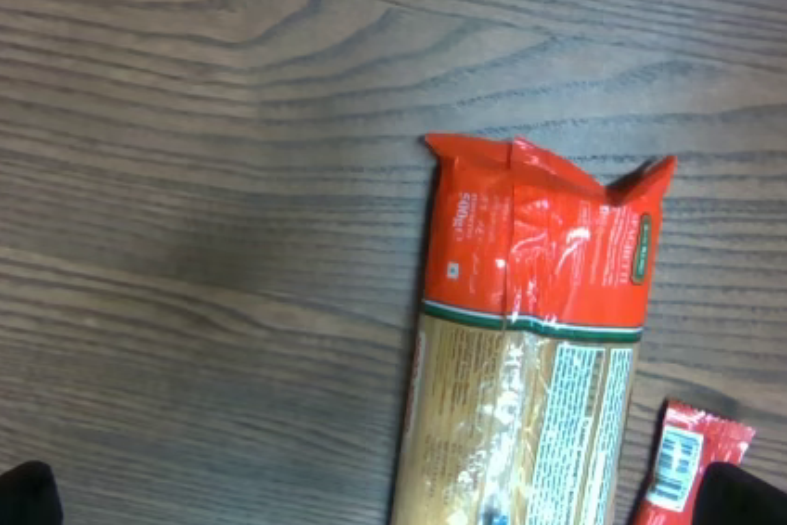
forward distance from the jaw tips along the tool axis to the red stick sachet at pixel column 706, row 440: 4.7 in
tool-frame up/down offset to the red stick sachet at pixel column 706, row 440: down: 3.6 in
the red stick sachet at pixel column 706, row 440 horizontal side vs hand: right
